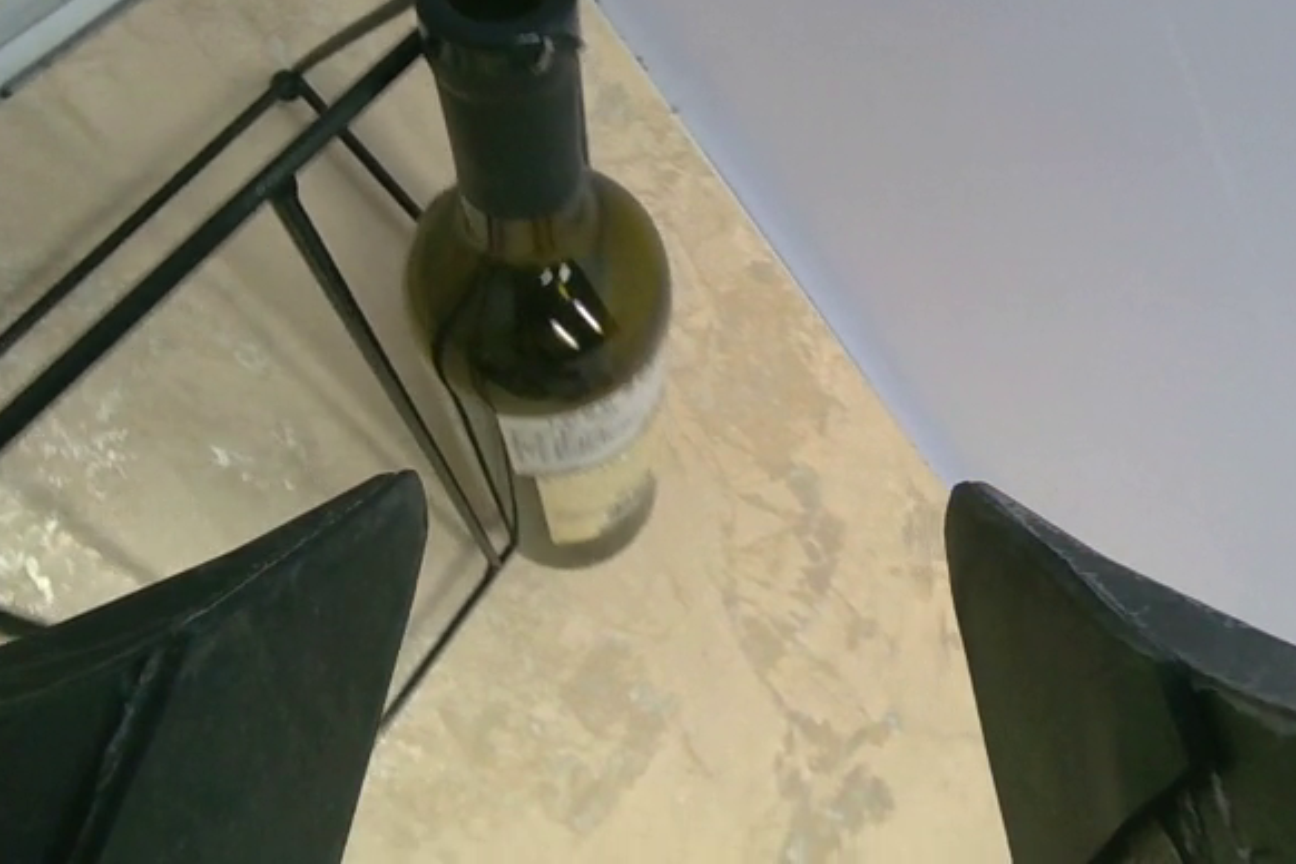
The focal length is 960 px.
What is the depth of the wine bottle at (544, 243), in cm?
25.2
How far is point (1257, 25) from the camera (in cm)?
31.6
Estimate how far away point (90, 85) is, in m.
0.325
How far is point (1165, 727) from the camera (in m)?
0.073
